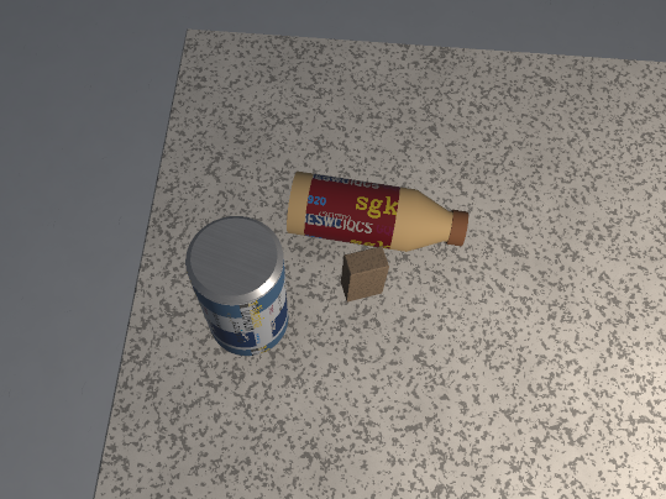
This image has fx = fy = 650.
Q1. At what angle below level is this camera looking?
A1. approximately 63 deg

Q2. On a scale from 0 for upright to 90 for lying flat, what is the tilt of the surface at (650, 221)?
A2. approximately 90 deg

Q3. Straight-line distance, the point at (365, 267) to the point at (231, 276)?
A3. approximately 0.122 m

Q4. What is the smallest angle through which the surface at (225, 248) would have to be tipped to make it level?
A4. approximately 0 deg

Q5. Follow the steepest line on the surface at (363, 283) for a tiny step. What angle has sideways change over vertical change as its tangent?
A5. approximately 0 deg

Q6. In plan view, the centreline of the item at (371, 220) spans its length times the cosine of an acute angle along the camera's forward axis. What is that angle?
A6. approximately 85 deg

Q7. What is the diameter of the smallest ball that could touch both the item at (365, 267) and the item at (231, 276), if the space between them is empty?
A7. approximately 0.051 m

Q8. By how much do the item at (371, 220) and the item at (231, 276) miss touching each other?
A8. approximately 0.046 m

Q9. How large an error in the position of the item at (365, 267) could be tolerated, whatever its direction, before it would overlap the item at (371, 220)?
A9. approximately 0.016 m

